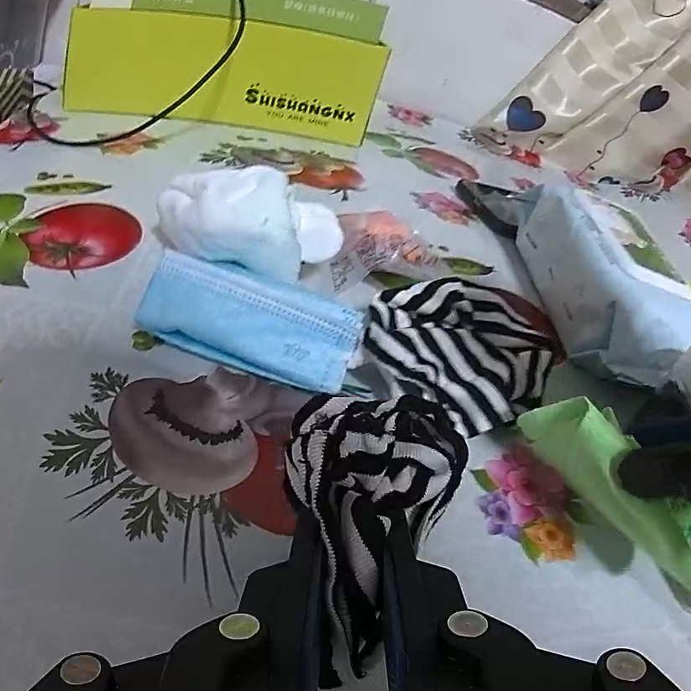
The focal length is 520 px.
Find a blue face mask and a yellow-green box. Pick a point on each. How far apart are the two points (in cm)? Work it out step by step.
Blue face mask: pixel (224, 313), depth: about 18.8 cm
Yellow-green box: pixel (304, 82), depth: about 36.7 cm
Difference in the image plane: about 22.5 cm
Depth difference = 36.7 - 18.8 = 17.9 cm
Distance = sqrt(difference in the image plane^2 + depth difference^2) = sqrt(22.5^2 + 17.9^2) = 28.8 cm
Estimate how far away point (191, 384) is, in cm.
19.0
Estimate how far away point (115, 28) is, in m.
0.305
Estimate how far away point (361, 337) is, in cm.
19.5
